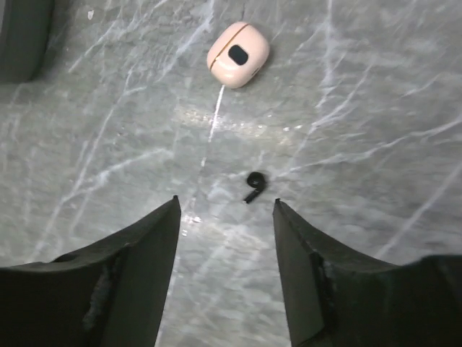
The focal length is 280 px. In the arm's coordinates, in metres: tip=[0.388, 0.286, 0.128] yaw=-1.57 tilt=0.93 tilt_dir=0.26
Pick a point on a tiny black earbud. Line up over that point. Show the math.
Tiny black earbud: pixel (255, 180)
Where the gripper would land: (272, 194)
Gap right in the picture ≈ -0.014 m
Gap up in the picture ≈ 0.013 m
Picture right, in the arm's axes = (cos(yaw), sin(yaw)) = (cos(-1.57), sin(-1.57)) = (0.001, -1.000)
Picture up, in the arm's axes = (-sin(yaw), cos(yaw)) = (1.000, 0.001)
Move = gap right * picture right + gap up * picture up = -0.014 * (0.001, -1.000) + 0.013 * (1.000, 0.001) = (0.013, 0.014) m
New position = tip + move = (0.388, 0.286) + (0.013, 0.014) = (0.401, 0.300) m
Length of the move = sqrt(0.013^2 + 0.014^2) = 0.019 m
Lined up already (within 0.02 m)? 0.019 < 0.02, so yes
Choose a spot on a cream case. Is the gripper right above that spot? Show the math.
Cream case: pixel (240, 52)
Where the gripper would land: (272, 194)
Gap right in the picture ≈ -0.021 m
Gap up in the picture ≈ 0.121 m
Picture right, in the arm's axes = (cos(yaw), sin(yaw)) = (cos(-1.57), sin(-1.57)) = (0.001, -1.000)
Picture up, in the arm's axes = (-sin(yaw), cos(yaw)) = (1.000, 0.001)
Move = gap right * picture right + gap up * picture up = -0.021 * (0.001, -1.000) + 0.121 * (1.000, 0.001) = (0.121, 0.021) m
New position = tip + move = (0.388, 0.286) + (0.121, 0.021) = (0.509, 0.307) m
Length of the move = sqrt(0.121^2 + 0.021^2) = 0.123 m
Lined up (within 0.02 m)? 0.123 >= 0.02, so no
